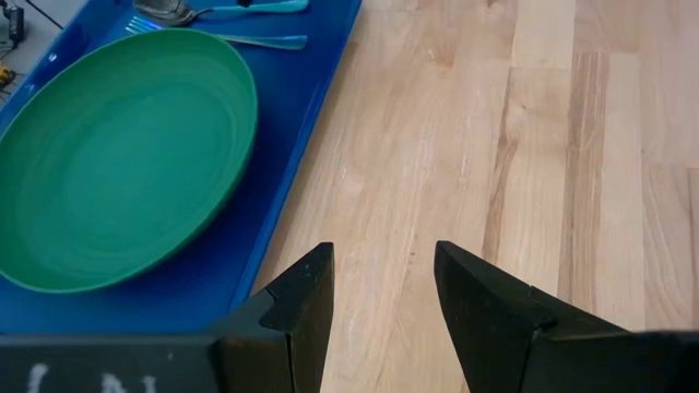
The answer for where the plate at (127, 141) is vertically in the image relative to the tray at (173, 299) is up.
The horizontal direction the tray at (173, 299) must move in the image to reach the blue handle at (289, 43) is right.
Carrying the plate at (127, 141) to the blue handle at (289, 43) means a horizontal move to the right in the frame.
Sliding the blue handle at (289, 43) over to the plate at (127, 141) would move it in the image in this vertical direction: down.
